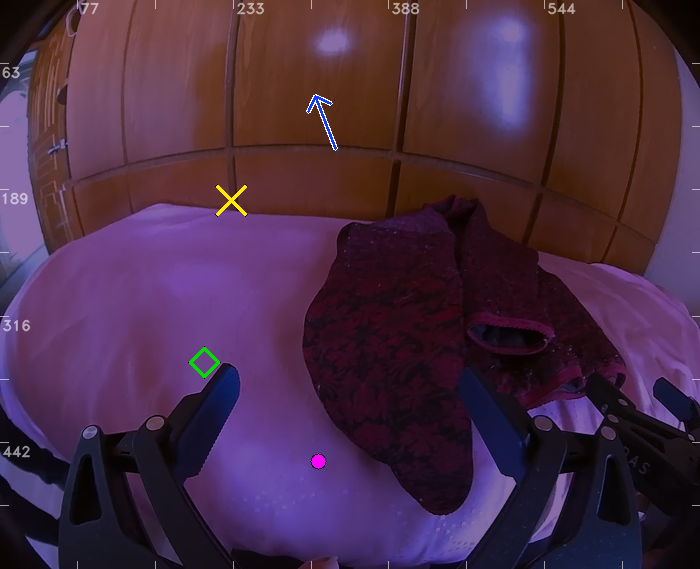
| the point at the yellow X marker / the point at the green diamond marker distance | 47.9 cm. |
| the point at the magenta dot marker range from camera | 16.8 cm. |
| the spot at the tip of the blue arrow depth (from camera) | 44.5 cm. |
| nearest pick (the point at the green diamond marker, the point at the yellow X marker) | The point at the green diamond marker. |
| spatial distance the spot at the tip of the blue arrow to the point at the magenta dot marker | 59.4 cm. |
